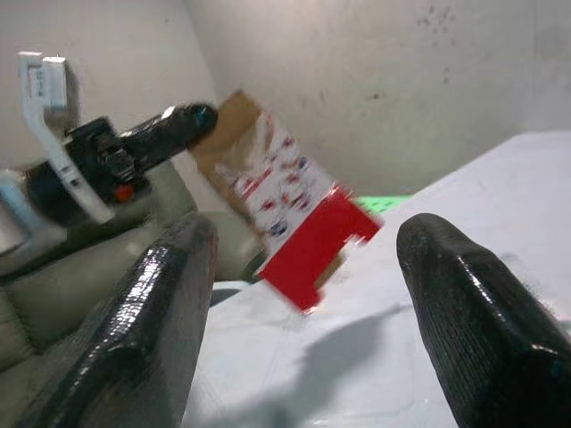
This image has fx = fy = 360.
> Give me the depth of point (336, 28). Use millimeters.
Somewhere near 1002 mm.
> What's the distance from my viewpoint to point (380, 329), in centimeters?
About 31.0 cm from the camera.
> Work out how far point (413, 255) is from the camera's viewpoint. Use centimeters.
About 9.2 cm.
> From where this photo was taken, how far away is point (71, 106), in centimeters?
Roughly 24.8 cm.
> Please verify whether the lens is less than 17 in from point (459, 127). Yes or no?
no
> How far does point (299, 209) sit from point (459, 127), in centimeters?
Roughly 74.1 cm in a straight line.
